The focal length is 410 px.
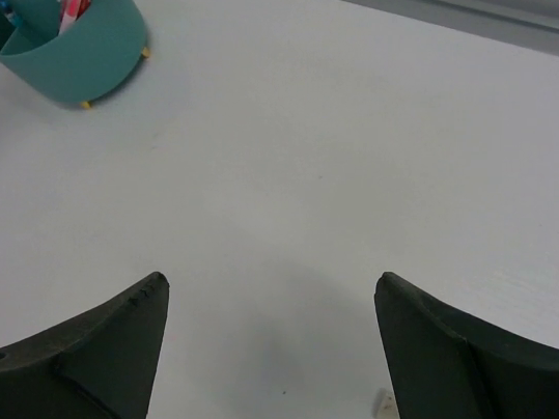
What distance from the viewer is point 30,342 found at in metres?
0.084

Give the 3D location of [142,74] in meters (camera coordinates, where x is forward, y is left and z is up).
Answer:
(0.458, 0.154, 0.152)

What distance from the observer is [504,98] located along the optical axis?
13.26 inches

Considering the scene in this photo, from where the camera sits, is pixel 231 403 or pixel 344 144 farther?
pixel 344 144

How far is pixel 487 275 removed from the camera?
0.943ft

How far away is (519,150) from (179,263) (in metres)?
0.291

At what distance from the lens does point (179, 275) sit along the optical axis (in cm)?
34.9

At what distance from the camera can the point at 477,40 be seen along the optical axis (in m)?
0.366

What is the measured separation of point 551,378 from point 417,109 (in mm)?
328

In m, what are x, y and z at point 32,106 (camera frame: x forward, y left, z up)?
(0.487, 0.297, 0.124)

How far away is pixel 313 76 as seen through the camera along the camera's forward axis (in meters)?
0.395

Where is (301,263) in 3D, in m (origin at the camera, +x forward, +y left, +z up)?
(0.326, -0.017, -0.044)

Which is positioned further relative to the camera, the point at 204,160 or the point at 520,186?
the point at 204,160

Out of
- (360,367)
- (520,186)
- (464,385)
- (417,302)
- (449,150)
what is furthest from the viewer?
(449,150)

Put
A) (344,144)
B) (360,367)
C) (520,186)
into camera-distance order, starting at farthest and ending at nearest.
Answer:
1. (344,144)
2. (520,186)
3. (360,367)

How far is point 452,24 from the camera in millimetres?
395

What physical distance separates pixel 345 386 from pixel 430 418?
201mm

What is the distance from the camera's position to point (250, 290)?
32.8cm

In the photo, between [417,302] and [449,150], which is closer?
[417,302]

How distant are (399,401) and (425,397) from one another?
0.025 meters

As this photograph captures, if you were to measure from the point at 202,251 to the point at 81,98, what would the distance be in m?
0.227

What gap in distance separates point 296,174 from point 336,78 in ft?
0.346

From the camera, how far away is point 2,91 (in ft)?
1.685
